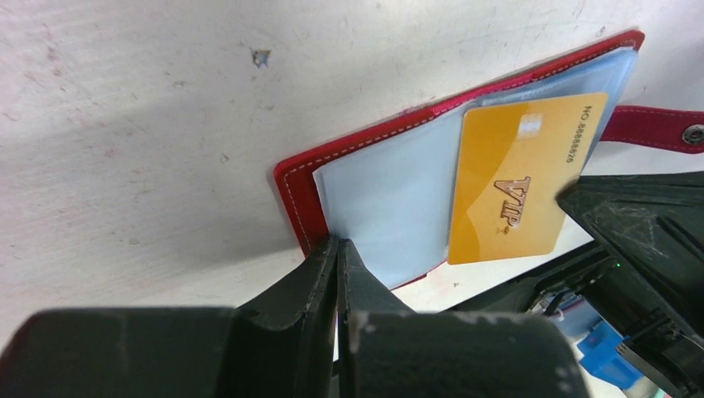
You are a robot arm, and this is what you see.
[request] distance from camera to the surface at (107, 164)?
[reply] around 9.1 centimeters
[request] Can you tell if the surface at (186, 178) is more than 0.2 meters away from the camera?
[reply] nope
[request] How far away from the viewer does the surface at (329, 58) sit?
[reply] around 9.8 centimeters
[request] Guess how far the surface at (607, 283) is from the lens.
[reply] around 36.5 centimeters
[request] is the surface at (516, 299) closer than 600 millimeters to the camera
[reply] yep
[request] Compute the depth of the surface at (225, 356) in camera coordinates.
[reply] around 3.4 centimeters
